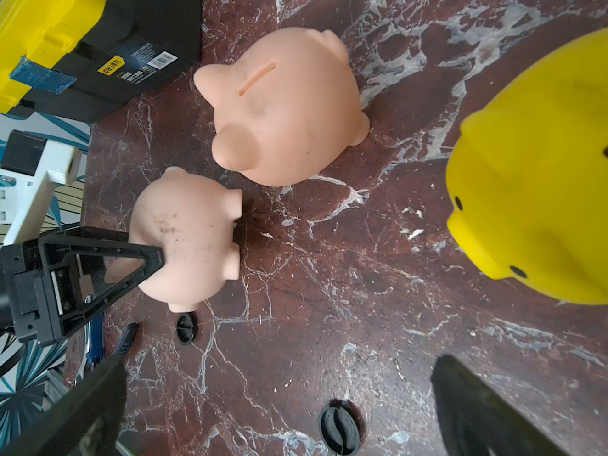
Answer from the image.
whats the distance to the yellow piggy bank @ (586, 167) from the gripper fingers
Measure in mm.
Something like 124 mm.
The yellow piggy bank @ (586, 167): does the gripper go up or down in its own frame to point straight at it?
You'd move up.
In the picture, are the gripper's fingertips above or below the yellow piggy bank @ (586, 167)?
In the picture, the gripper's fingertips are below the yellow piggy bank @ (586, 167).
